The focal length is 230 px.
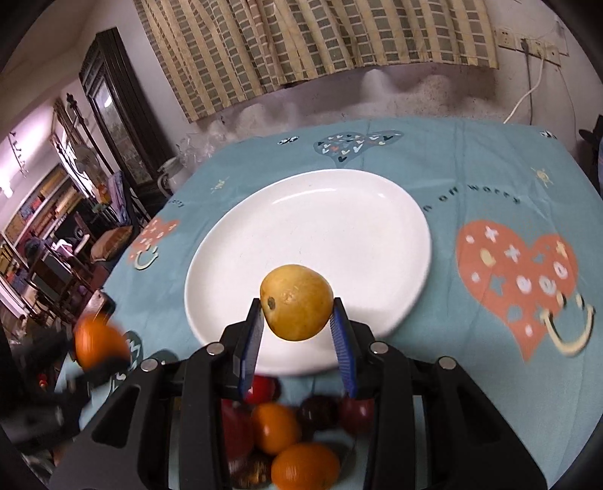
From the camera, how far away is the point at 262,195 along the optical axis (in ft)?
1.025

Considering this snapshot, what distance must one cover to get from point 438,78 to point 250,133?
0.937 meters

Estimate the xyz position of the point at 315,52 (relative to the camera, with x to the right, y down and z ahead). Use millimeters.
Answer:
(54, -641, 568)

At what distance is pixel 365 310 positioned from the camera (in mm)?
177

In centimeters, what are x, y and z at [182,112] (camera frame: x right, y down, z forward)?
(-70.0, -79.9, 109.0)

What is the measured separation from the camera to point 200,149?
1016mm

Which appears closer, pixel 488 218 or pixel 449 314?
pixel 449 314

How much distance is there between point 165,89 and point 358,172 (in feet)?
4.609

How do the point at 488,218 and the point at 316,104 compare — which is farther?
the point at 316,104

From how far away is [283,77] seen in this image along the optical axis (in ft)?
2.194

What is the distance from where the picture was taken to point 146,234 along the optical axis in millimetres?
428

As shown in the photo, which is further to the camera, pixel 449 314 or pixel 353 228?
pixel 353 228

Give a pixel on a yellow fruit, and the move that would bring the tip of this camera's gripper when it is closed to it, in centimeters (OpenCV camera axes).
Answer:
(296, 307), offset (-0.2, -1.0, -3.0)

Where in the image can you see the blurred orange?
(100,345)

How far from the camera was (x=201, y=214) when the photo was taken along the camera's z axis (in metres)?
0.397

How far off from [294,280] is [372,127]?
0.414 meters

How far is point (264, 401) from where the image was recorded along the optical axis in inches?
5.59

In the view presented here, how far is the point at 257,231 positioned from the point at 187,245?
0.132 m

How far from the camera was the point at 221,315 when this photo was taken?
0.711 ft
